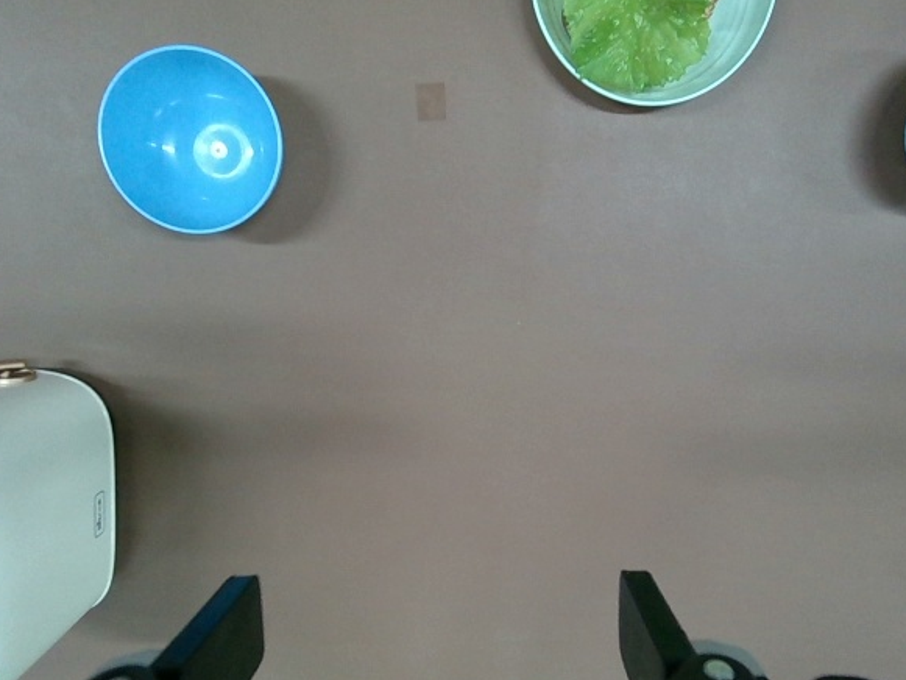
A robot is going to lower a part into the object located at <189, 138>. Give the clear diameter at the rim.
12.5 cm.
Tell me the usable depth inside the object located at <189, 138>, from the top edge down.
4.5 cm.
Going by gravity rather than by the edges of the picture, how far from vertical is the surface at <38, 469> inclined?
3 deg.
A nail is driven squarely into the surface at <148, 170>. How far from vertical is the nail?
54 deg.
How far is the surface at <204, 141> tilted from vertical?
84 deg.
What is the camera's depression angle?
80 deg.
